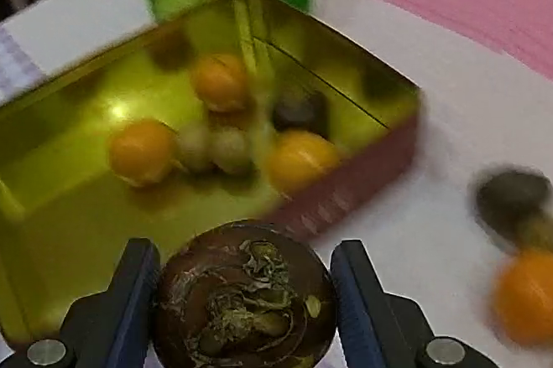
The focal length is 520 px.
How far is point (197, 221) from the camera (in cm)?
27.8
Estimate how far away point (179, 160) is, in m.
0.298
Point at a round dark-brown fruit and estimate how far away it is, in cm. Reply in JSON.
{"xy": [244, 312], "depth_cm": 9.6}
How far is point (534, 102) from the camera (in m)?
0.300
